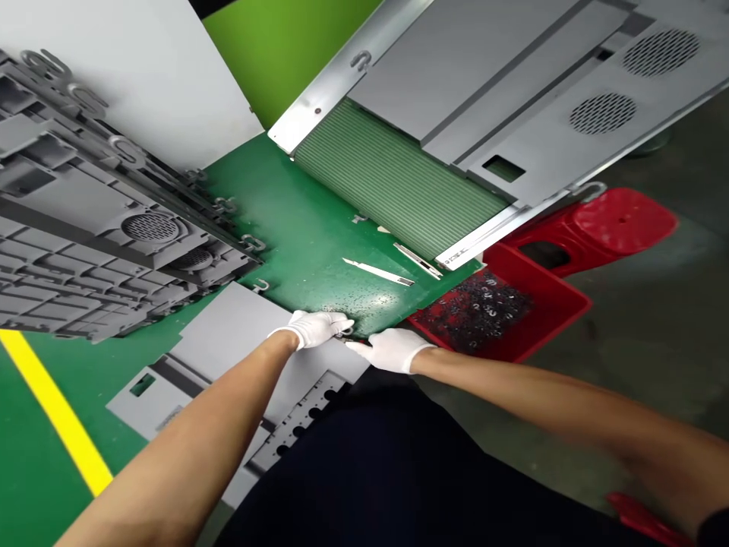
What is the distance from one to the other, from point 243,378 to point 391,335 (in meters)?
0.234

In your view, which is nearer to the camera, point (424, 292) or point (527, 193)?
point (527, 193)

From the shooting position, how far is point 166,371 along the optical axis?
0.483 m

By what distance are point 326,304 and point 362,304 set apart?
0.079 metres

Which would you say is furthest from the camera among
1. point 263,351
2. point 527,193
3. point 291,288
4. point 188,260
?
point 291,288

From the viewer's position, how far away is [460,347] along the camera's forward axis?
1.250 metres

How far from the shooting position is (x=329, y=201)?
0.596 metres

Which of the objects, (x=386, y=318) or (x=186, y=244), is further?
(x=386, y=318)

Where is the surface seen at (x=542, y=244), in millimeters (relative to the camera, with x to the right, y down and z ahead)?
(904, -196, 1285)

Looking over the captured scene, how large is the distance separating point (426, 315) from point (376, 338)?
92.5 centimetres

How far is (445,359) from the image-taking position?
36.0 cm

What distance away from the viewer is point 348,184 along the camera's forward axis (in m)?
0.481

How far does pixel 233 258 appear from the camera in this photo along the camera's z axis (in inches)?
18.89

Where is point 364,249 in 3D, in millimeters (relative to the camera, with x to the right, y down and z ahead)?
(-2, -70, 547)

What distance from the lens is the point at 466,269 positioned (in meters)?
0.529

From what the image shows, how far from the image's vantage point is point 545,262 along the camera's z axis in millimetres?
1351

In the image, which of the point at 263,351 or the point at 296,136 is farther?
the point at 296,136

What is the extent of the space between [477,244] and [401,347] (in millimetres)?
258

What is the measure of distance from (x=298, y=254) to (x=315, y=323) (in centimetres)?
24.5

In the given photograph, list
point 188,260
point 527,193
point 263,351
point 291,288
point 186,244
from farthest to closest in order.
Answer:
1. point 291,288
2. point 188,260
3. point 186,244
4. point 527,193
5. point 263,351

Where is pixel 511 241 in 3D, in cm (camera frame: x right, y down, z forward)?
(65.2, -18.9, 111.7)

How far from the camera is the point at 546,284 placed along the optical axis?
1.207 metres

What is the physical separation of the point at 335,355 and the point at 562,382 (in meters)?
0.323
